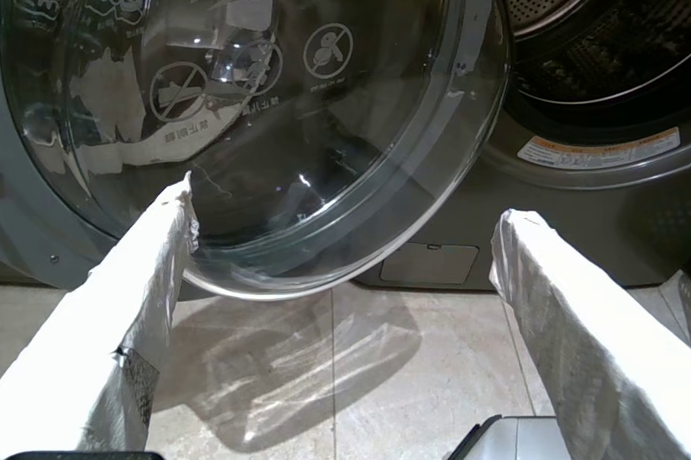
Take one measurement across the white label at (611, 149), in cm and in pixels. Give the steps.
Physical span ≈ 24.5 cm
Opposite edges: (517, 155), (678, 146)
Apparent span = √((678 - 517)² + (155 - 146)²) = 161 px
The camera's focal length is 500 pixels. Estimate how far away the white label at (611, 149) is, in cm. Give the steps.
Distance from the camera = focal length × physical span / apparent span = 500 × 24.5 / 161 = 76.1 cm
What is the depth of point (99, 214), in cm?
42.1
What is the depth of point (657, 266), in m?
0.94
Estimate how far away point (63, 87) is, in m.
0.35
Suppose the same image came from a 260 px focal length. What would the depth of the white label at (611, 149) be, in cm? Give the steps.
Distance from the camera = focal length × physical span / apparent span = 260 × 24.5 / 161 = 39.6 cm
